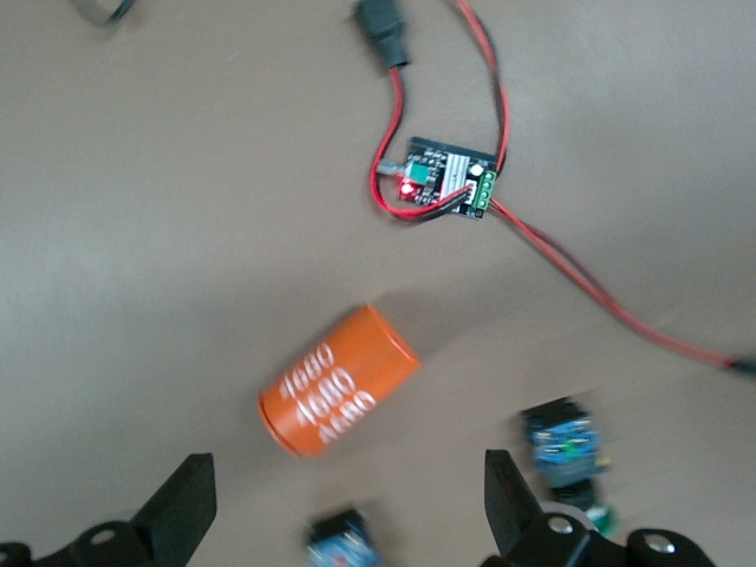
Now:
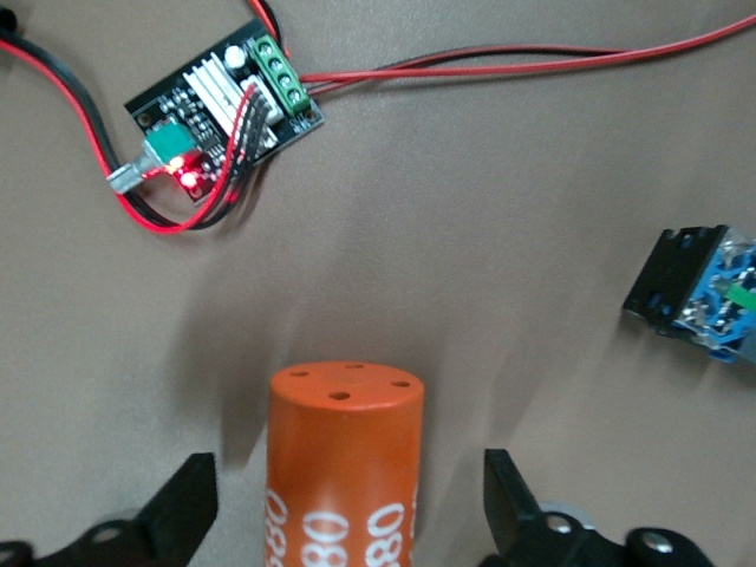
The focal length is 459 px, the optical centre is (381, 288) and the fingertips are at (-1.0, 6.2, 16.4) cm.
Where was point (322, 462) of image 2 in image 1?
[363, 352]
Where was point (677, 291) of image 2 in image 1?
[547, 422]
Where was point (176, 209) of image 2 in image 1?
[388, 195]
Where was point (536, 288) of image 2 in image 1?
[493, 369]
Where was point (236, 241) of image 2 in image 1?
[398, 231]
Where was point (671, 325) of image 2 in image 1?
[531, 435]
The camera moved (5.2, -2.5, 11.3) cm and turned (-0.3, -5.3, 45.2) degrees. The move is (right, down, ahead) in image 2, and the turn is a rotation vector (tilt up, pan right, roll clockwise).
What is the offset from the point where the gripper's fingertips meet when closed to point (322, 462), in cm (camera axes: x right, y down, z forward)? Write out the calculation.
In image 1: (363, 352)
Lens distortion: small
With the camera's turn undone = (363, 352) rotated by (0.3, 5.3, -45.2) degrees = (451, 328)
Disparity in y = 328 - 462 = -134 px
Pixels from centre = 328 - 288 = 40 px
Depth = (focal length * move down - pixels from centre * move ahead) / disparity = (459 * (-2.5) - 40 * 11.3) / (-134) = (-1147.5 - 452) / (-134) = -1599.5 / (-134) = 11.9 cm
Right of the camera = (x - centre x) * depth / focal length = (322 - 381) * 11.9 / 459 = -1.5 cm
Down from the camera = (y - centre y) * depth / focal length = (462 - 288) * 11.9 / 459 = 4.5 cm
Offset = (right, down, depth) - fingertips = (-1.5, 4.5, 11.9) - (-1.0, 6.2, 16.4) = (-0.5, -1.7, -4.5) cm
Between the fingers? no
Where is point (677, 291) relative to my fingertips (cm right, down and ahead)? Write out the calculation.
In image 1: (547, 422)
Lens distortion: small
With the camera's turn undone = (547, 422) rotated by (0.3, 5.3, -45.2) degrees = (641, 245)
Disparity in y = 245 - 291 = -46 px
Pixels from centre = 245 - 288 = -43 px
Depth = (focal length * move down - pixels from centre * move ahead) / disparity = (459 * (-2.5) - (-43) * 11.3) / (-46) = (-1147.5 - (-485.9)) / (-46) = -661.6 / (-46) = 14.4 cm
Right of the camera = (x - centre x) * depth / focal length = (677 - 381) * 14.4 / 459 = 9.3 cm
Down from the camera = (y - centre y) * depth / focal length = (291 - 288) * 14.4 / 459 = 0.1 cm
Offset = (right, down, depth) - fingertips = (9.3, 0.1, 14.4) - (-1.0, 6.2, 16.4) = (10.3, -6.1, -2.0) cm
Between the fingers? no
